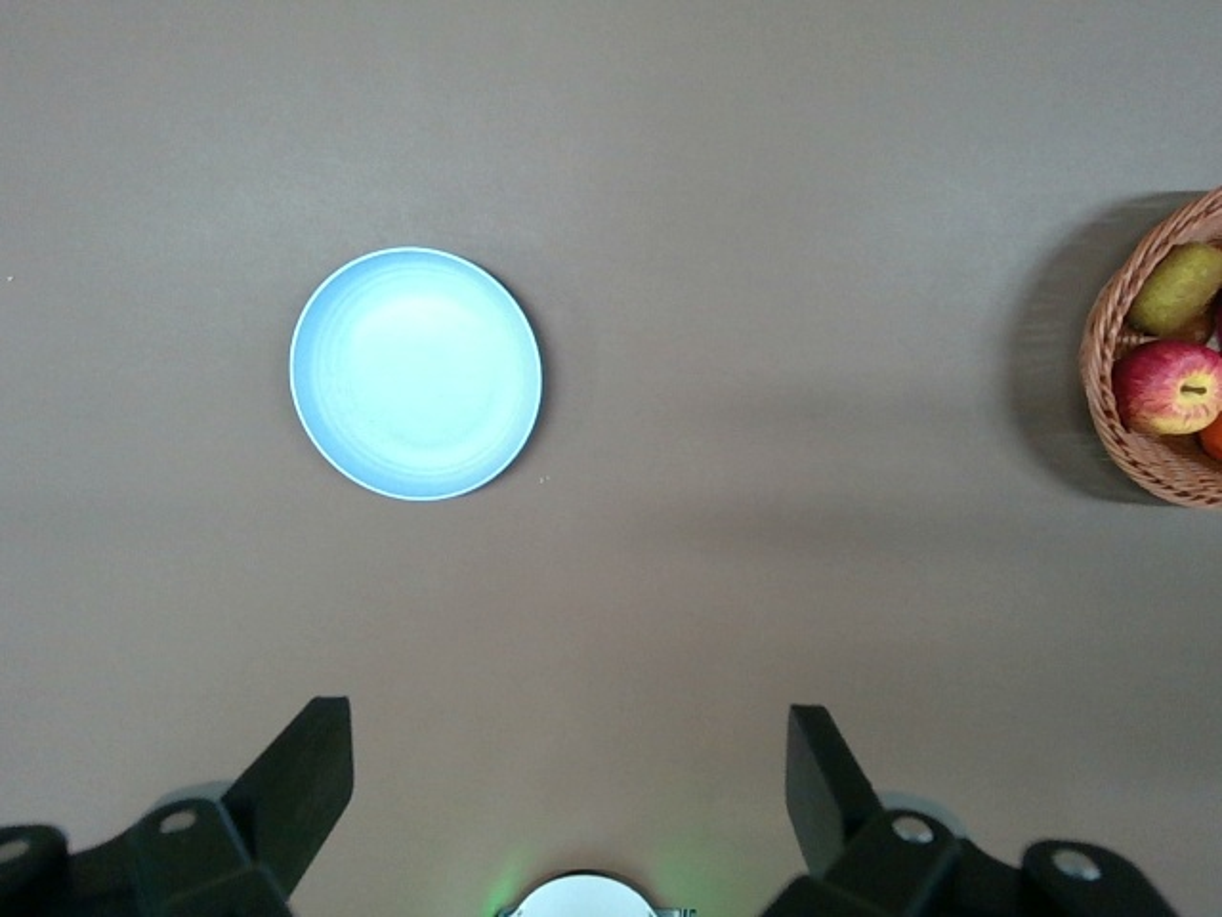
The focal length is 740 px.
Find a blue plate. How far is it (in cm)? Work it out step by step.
Position in the image: (417, 373)
Opposite edges: (289, 374), (543, 374)
Apparent span = 543 - 289 = 254 px
True span: about 20.1 cm
Distance from the camera = focal length * true span / apparent span = 740 * 20.1 / 254 = 58.6 cm
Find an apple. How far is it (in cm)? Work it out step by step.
Position in the image: (1169, 386)
Opposite edges: (1166, 339), (1166, 434)
Apparent span = 434 - 339 = 95 px
True span: about 7.0 cm
Distance from the camera = focal length * true span / apparent span = 740 * 7.0 / 95 = 54.5 cm
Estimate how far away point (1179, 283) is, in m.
0.53
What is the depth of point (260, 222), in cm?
57.9
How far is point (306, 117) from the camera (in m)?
0.56
